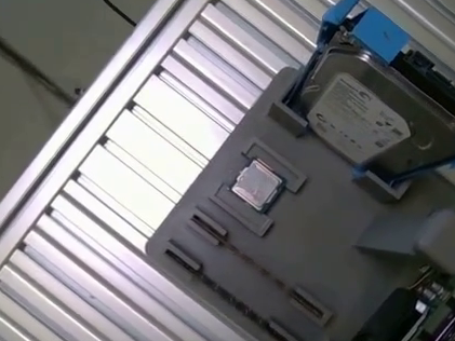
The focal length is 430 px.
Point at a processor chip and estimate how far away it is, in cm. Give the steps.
Location: (257, 185)
Edge pixels: (241, 173), (275, 198)
Apparent size = sqrt((275 - 241)^2 + (198 - 173)^2) = 42 px
Real size ≈ 3.5 cm
Distance from the camera = focal length * real size / apparent size = 430 * 3.5 / 42 = 35.8 cm
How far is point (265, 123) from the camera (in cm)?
36.8
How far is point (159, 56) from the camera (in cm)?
37.5
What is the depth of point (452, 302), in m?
0.380
